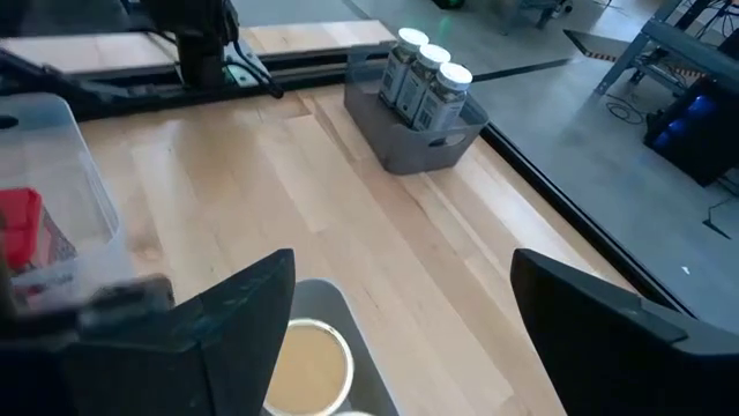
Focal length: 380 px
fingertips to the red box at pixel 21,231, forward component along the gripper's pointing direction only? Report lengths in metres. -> That'd be 0.139 m.
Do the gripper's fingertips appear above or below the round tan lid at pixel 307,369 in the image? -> The gripper's fingertips appear above the round tan lid at pixel 307,369 in the image.
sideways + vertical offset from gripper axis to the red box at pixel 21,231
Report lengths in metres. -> It's 0.251 m left and 0.050 m down in the gripper's frame.
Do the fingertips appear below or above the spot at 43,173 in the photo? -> The fingertips appear below the spot at 43,173 in the photo.
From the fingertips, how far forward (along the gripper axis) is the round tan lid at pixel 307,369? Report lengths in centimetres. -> Looks like 7.4 cm.
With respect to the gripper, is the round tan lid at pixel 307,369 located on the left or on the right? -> Left.
